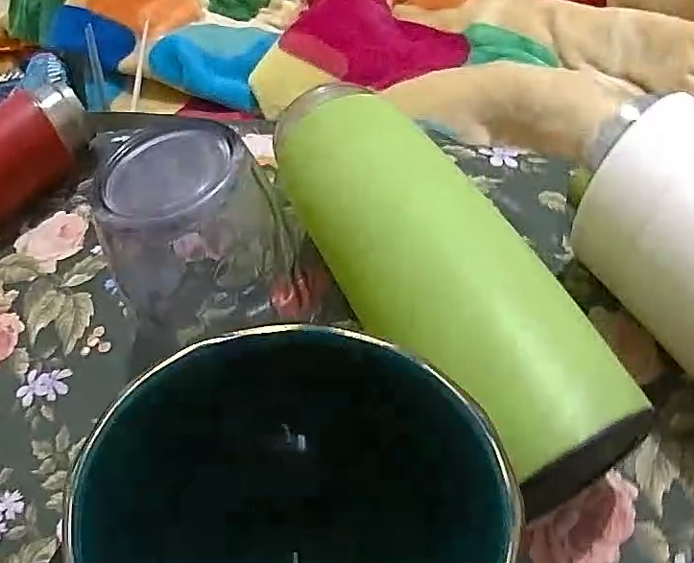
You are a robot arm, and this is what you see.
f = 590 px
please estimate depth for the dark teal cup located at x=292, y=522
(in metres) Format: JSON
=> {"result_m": 0.126}
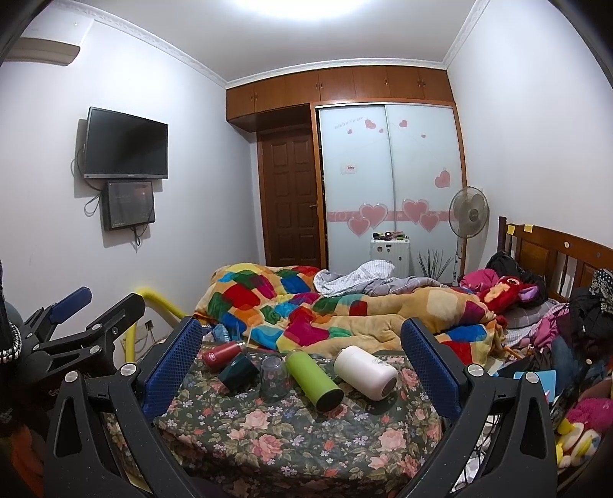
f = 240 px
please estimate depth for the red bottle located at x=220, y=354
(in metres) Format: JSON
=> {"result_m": 0.566}
